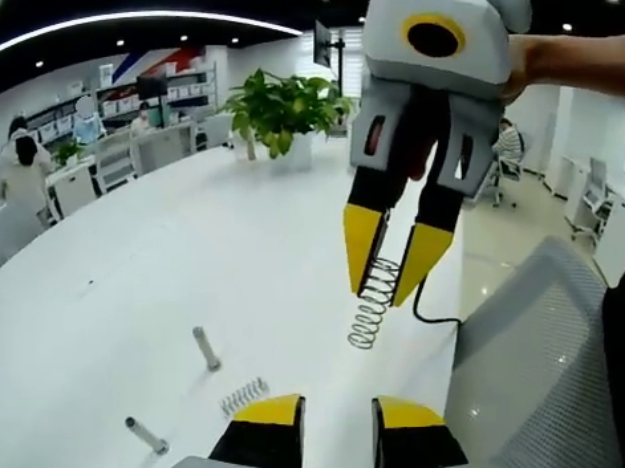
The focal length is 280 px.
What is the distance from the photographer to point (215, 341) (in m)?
0.300

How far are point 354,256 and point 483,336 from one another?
0.778 feet

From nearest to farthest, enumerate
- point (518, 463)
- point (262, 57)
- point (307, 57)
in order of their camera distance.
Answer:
point (518, 463), point (307, 57), point (262, 57)

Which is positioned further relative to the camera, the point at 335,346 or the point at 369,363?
the point at 335,346

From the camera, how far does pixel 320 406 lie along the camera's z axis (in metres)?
0.226

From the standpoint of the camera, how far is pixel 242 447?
0.060 m

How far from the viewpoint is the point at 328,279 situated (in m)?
0.399

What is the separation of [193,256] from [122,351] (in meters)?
0.218

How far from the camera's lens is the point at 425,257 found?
133mm

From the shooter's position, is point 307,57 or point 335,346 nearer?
point 335,346

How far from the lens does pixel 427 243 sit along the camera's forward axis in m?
0.133

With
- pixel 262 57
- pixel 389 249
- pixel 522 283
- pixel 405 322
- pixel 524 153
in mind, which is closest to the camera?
pixel 522 283

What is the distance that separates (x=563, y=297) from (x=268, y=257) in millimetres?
409

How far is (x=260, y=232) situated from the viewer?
52.9 centimetres

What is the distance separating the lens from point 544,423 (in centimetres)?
13.4

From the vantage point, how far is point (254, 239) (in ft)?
1.663

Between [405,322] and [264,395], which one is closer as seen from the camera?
[264,395]

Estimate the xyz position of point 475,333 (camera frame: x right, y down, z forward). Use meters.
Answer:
(0.195, 0.116, 0.279)

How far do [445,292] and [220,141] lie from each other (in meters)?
1.486

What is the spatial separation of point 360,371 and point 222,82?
7628 millimetres

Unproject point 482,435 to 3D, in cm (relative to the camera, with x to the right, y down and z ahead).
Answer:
(16.2, 19.3, 18.2)

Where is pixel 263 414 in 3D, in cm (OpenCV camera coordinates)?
(-1.8, 6.0, 8.0)

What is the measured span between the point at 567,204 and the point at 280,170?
3669 mm
